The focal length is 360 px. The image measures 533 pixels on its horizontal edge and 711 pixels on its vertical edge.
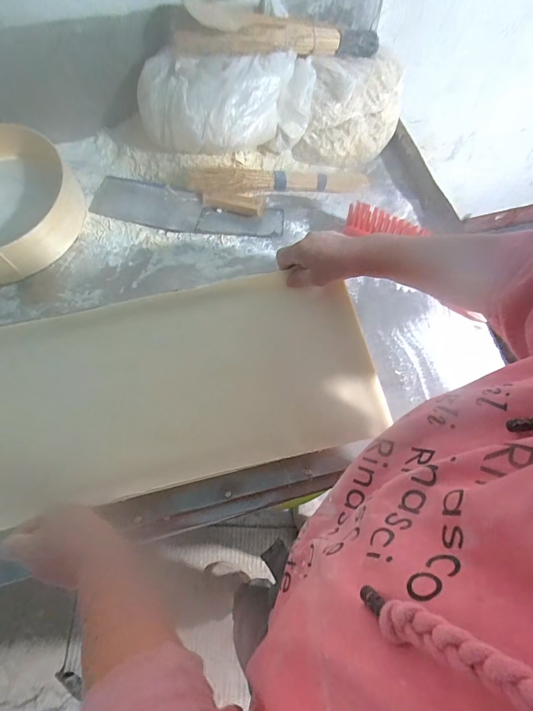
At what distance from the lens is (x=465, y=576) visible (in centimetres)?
15.8

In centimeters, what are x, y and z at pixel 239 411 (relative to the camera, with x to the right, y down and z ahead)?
(-3.6, 7.4, 47.7)

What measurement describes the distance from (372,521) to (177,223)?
0.629 meters

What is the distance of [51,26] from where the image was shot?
1.948 ft

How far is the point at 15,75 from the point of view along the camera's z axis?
0.630m

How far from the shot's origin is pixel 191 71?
635 millimetres

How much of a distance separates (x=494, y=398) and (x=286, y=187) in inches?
24.43

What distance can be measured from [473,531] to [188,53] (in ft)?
2.587

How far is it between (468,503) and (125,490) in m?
0.383

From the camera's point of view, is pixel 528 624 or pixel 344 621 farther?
pixel 344 621

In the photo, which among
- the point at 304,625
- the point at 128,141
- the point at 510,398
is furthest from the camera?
the point at 128,141

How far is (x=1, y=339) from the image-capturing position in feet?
1.580

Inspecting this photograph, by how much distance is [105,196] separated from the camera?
0.727 m

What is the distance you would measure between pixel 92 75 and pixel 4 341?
53.4 cm

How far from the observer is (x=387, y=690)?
0.134m

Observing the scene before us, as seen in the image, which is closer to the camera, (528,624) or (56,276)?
(528,624)

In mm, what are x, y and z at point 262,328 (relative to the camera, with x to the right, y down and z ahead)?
(-5, -38, 504)

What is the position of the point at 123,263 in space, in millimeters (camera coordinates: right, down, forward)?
(-264, -169, 670)

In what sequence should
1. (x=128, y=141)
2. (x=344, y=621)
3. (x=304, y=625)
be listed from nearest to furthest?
(x=344, y=621) < (x=304, y=625) < (x=128, y=141)

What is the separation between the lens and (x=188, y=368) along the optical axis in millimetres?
487

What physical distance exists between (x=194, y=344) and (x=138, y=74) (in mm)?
572

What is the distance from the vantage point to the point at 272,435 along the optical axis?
1.529 ft

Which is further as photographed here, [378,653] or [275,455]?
[275,455]
